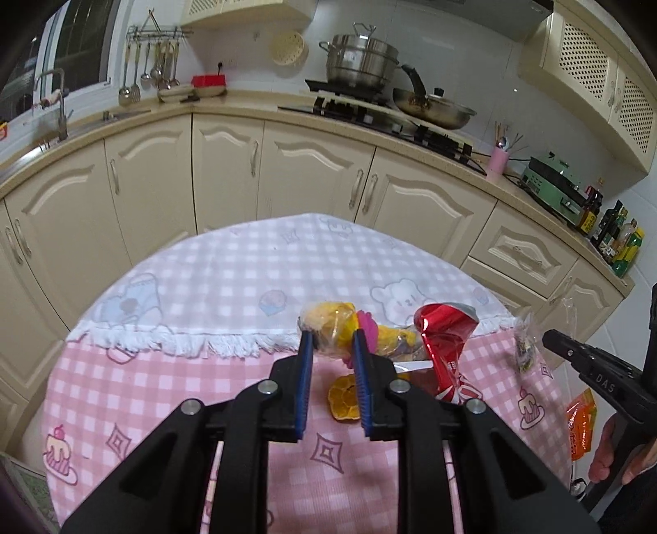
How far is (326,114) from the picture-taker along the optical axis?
779 mm

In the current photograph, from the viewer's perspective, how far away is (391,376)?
0.284 ft

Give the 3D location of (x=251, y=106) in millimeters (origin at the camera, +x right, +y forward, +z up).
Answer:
(-304, 777, 643)

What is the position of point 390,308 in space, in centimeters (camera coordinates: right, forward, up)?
(6.4, 26.4, -3.6)

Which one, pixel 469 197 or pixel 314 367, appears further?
pixel 469 197

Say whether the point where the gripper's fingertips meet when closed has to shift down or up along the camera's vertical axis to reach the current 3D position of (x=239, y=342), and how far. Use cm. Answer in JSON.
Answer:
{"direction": "down", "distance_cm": 2.2}

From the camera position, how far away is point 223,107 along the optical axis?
29.92 inches

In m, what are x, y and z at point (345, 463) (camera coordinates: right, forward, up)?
(0.011, 0.143, -0.134)

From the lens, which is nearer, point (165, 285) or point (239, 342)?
point (239, 342)

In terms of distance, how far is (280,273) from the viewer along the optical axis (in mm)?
269

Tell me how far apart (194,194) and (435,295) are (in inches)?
47.29

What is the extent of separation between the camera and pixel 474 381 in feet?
0.691

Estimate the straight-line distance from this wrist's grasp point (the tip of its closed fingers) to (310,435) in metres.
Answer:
0.086

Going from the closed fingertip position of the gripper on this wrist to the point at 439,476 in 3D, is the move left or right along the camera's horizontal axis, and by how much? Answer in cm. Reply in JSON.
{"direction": "right", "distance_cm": 2.5}

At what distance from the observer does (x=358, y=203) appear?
2.692 ft

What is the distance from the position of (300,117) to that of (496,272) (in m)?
0.847

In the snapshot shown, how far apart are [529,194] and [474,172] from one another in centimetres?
40.4

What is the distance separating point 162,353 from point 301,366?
0.155 m

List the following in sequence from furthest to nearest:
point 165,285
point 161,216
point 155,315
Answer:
point 161,216 → point 165,285 → point 155,315

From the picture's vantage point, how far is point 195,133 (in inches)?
34.21

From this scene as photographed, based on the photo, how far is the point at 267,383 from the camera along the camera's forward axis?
0.079 metres

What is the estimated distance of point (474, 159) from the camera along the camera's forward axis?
3.059 feet

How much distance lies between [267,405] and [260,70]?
1.669m

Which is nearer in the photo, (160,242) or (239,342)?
(239,342)

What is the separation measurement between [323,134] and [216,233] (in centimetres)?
59.1

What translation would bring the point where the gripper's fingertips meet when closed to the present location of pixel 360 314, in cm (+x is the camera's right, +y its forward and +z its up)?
(1.6, 0.4, 1.3)

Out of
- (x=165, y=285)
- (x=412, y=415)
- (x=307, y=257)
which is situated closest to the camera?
(x=412, y=415)
